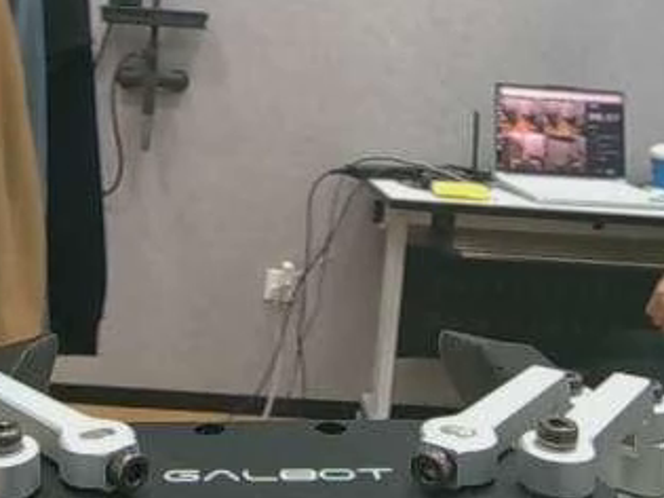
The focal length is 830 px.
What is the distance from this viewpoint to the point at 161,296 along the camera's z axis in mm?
2372

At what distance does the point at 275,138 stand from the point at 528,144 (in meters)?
0.67

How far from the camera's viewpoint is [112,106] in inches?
86.21

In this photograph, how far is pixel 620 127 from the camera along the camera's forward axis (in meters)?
2.26

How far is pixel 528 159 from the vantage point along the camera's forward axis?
2194 mm

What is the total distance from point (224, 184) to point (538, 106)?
2.815ft

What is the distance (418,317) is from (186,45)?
957 millimetres

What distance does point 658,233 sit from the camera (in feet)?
6.72

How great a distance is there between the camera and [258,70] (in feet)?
7.44

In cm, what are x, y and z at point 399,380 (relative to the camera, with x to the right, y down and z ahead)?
(18.5, 37.1, 248.0)

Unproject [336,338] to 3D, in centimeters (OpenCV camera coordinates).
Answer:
(0.7, 25.1, 243.5)

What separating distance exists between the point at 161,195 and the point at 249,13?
1.849ft

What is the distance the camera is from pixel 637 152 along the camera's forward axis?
247.2 cm

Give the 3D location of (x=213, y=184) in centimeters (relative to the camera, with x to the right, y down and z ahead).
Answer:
(-33.2, -18.1, 232.1)

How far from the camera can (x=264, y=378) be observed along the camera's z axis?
2441 mm

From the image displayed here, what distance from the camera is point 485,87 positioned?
7.770 feet

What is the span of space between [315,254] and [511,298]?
0.54m

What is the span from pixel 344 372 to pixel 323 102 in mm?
774
